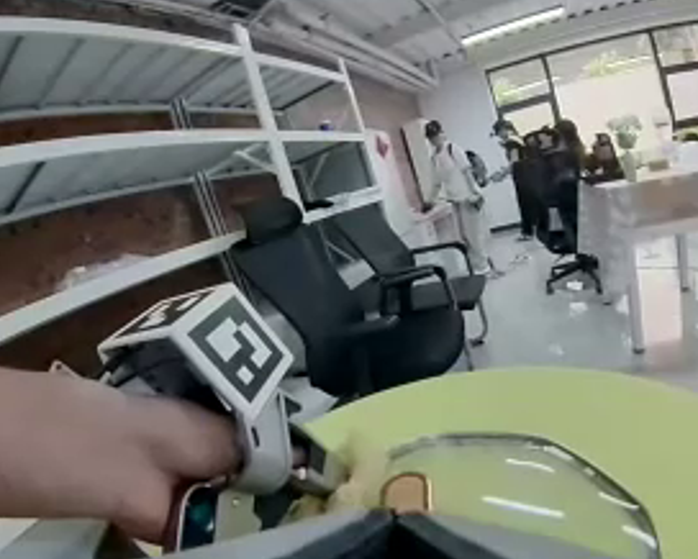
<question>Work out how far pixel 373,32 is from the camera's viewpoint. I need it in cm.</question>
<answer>414.1 cm</answer>
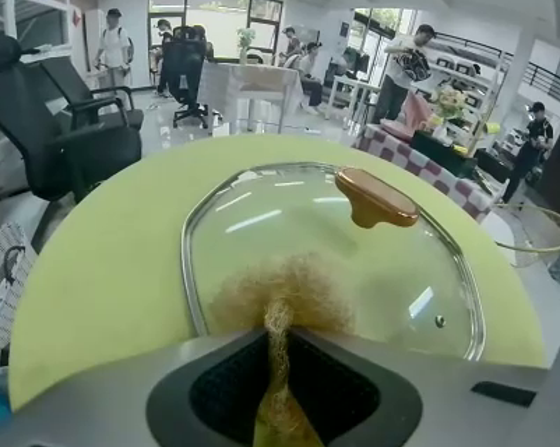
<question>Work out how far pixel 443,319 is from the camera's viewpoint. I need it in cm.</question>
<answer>15.7 cm</answer>
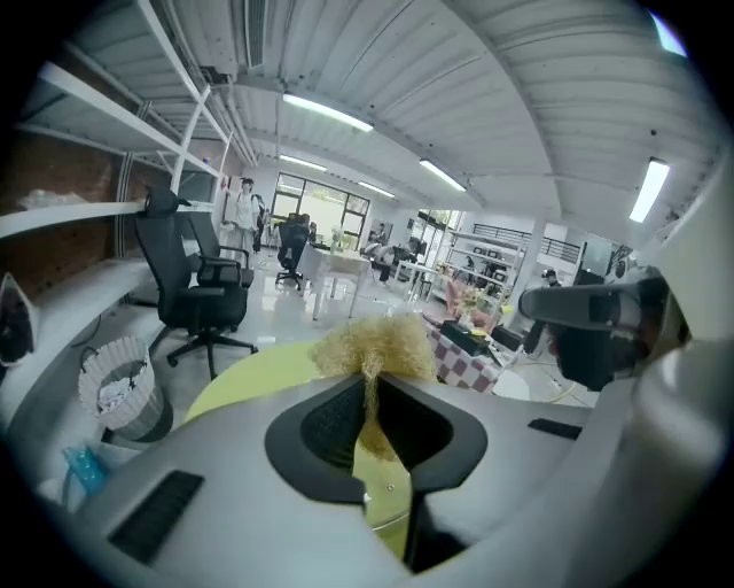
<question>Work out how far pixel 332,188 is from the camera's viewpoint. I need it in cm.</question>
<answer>490.4 cm</answer>
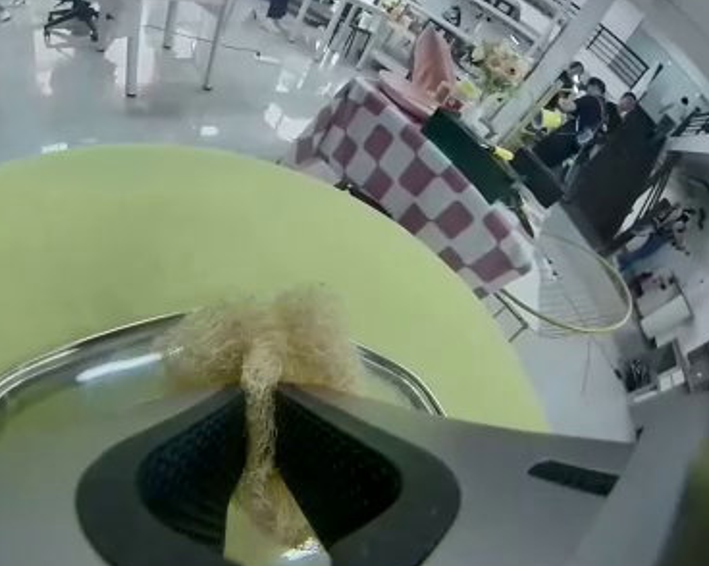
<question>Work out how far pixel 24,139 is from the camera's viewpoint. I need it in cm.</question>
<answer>60.5 cm</answer>
